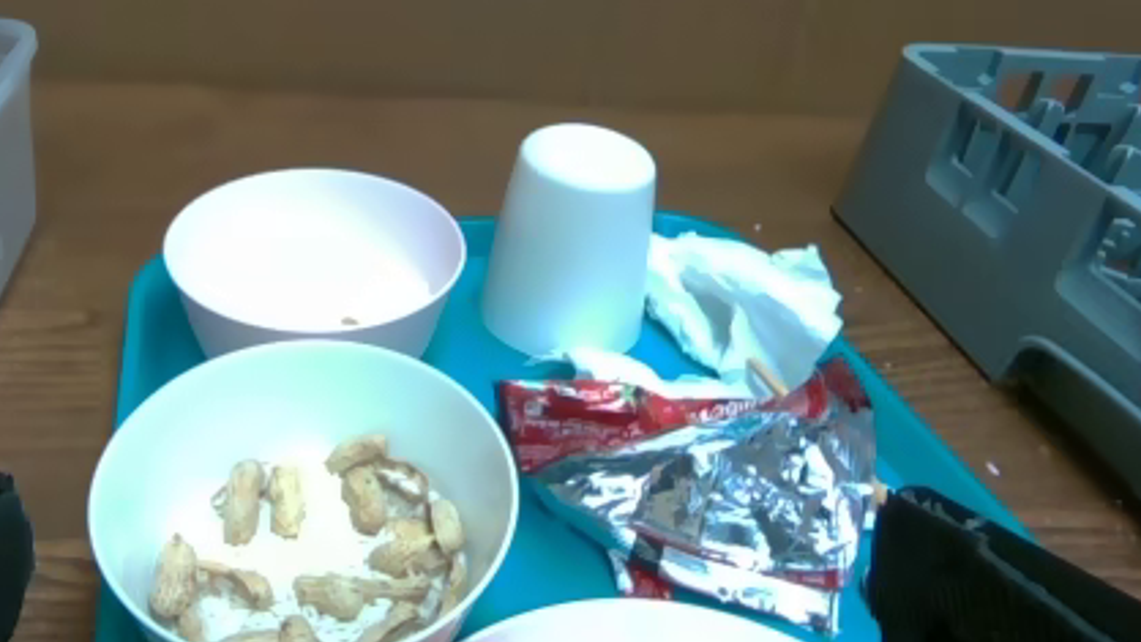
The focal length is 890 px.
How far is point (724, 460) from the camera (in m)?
0.275
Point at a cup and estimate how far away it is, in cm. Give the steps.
Pixel: (563, 299)
Edges: (558, 348), (581, 123)
Size in the image = √((581 - 558)² + (348 - 123)²) = 226 px
True size ≈ 9.6 cm
Depth = focal length × true size / size in the image = 890 × 9.6 / 226 = 37.8 cm
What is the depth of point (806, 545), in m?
0.277
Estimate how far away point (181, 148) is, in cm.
52.4
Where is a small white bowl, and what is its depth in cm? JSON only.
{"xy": [315, 255], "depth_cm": 40.2}
